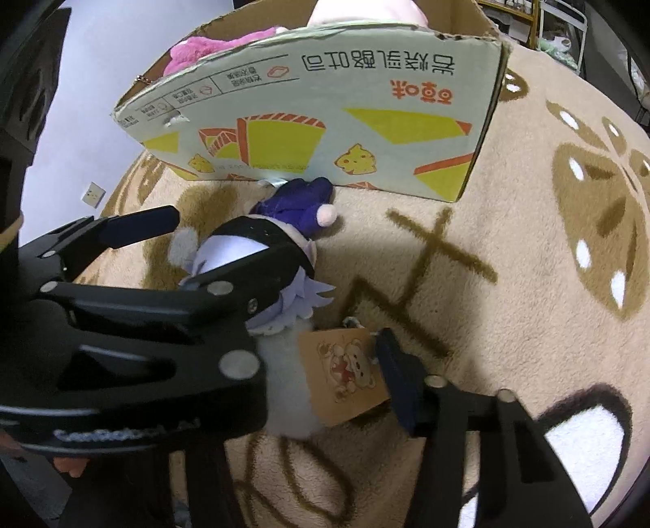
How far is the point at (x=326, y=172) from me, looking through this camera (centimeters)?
Relative to the camera, the point at (x=326, y=172) sits at a depth of 14.9 centimeters.
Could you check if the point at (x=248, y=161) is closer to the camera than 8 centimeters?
No.
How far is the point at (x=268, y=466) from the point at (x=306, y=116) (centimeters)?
The 3D distance between the point at (x=268, y=466) and the point at (x=306, y=116) comes to 19.3 centimeters.
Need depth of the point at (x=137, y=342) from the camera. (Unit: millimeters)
The depth of the point at (x=137, y=342) is 44 millimeters.
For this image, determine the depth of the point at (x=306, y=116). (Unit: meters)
The point at (x=306, y=116) appears at a camera distance of 0.104 meters.
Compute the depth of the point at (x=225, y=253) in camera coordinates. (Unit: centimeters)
Relative to the camera, the point at (x=225, y=253) sits at a depth of 10.5 centimeters.
